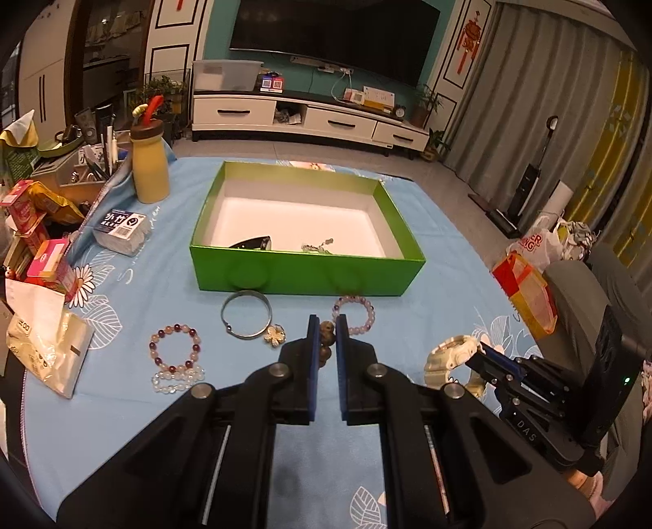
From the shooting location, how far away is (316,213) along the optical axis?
0.436 m

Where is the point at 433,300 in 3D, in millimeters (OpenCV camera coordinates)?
(165, 64, 356)

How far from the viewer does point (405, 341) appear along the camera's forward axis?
29.3 centimetres

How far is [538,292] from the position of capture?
0.681m

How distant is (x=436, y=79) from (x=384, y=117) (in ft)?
2.908

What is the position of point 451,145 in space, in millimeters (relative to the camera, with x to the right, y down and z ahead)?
(1442, -1297, 2414)

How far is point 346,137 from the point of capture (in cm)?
187.9

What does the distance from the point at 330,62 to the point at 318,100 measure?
1.353 feet

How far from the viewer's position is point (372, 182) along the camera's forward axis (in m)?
0.431

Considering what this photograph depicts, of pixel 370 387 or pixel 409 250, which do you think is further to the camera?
pixel 409 250

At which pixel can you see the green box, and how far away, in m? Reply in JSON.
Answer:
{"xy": [306, 277], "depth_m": 0.283}

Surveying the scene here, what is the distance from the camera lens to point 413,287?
1.195ft

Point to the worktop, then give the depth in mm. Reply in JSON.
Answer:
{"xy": [428, 227], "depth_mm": 507}

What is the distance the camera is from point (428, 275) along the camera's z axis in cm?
39.4

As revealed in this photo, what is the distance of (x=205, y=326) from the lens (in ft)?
0.799

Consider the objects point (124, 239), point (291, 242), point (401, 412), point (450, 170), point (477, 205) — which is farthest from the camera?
point (450, 170)

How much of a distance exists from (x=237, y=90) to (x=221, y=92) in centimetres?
12.0

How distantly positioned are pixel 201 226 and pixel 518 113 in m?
2.682

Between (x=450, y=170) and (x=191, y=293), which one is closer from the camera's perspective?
(x=191, y=293)
